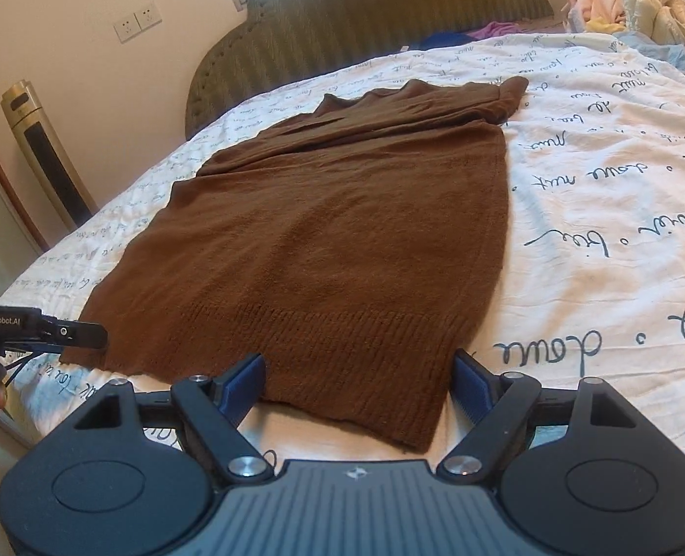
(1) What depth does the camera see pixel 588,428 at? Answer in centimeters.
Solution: Maybe 5.9 cm.
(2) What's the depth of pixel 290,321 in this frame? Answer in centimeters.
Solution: 17.3 cm or so.
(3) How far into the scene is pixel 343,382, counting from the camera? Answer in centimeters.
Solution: Approximately 14.1 cm.
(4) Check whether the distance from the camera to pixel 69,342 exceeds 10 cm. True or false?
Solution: true
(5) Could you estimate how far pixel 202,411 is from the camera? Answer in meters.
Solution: Maybe 0.076 m.
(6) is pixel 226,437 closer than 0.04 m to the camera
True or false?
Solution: false
